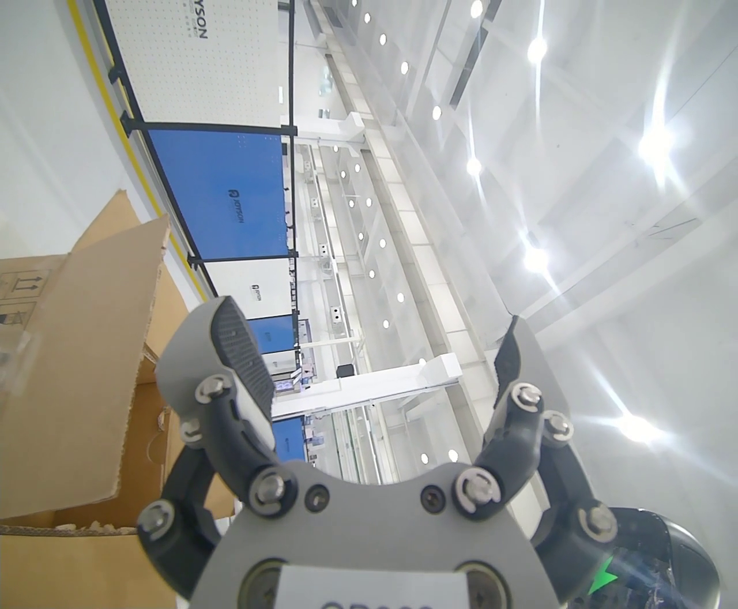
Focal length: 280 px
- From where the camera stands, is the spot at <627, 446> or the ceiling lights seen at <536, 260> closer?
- The spot at <627, 446>
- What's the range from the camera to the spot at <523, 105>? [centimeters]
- 424 centimeters
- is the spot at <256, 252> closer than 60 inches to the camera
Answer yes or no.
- No
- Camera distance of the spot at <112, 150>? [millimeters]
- 1602 millimeters
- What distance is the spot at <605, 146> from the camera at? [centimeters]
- 338 centimeters
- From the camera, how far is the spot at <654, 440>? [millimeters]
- 3167 millimeters
